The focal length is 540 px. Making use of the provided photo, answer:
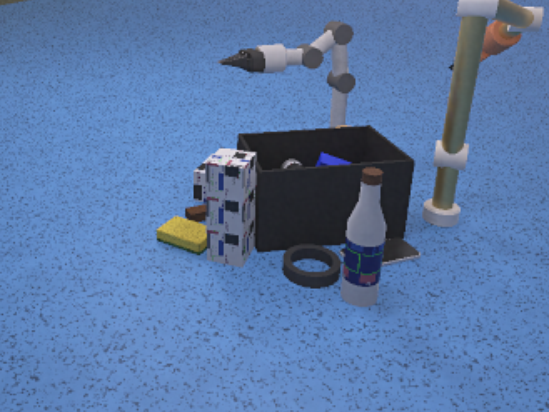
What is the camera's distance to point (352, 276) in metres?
0.914

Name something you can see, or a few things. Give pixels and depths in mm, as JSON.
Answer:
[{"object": "bottle", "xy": [364, 244], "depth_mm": 880}, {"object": "box", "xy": [231, 206], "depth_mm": 958}, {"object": "sponge", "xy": [184, 236], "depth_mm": 1048}]

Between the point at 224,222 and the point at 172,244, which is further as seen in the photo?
the point at 172,244

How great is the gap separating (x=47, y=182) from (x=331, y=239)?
2.311 feet

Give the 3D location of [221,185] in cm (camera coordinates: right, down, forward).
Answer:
(-9.4, -3.5, 94.5)

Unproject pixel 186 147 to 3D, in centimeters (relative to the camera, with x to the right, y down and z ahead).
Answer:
(-25.1, -16.5, 151.3)

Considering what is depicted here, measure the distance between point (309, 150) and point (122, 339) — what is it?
58.4 centimetres

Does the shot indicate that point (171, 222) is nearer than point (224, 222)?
No

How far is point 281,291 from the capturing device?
0.959 meters

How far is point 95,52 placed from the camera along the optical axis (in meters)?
2.589

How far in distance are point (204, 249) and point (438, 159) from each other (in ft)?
1.635

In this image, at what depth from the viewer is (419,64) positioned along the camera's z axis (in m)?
2.480

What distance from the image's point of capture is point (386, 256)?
1.059 m

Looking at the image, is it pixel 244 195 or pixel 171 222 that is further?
pixel 171 222

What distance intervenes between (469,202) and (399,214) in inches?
10.54

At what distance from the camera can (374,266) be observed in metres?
0.902

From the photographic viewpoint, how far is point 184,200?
1.230m

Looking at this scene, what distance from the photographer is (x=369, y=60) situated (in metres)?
2.523
